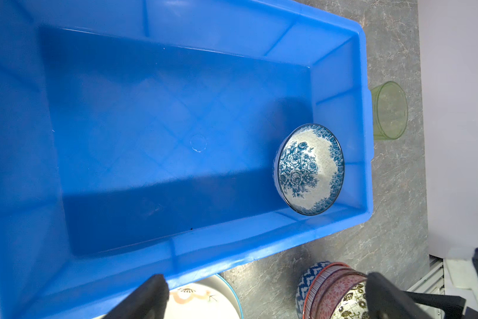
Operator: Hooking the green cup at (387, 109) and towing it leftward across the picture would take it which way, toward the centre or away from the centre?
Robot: toward the centre
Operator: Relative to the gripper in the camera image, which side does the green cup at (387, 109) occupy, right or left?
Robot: right
